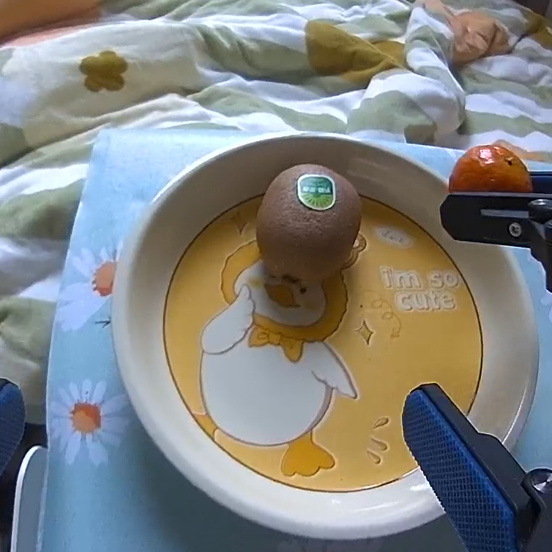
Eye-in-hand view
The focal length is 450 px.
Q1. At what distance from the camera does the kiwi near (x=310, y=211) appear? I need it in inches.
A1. 7.9 inches

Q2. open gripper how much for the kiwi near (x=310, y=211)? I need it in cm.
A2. 4.8 centimeters

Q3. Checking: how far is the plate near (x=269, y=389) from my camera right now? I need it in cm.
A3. 19.2 centimeters

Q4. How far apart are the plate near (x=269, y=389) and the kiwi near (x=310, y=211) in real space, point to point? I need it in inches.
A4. 3.2 inches

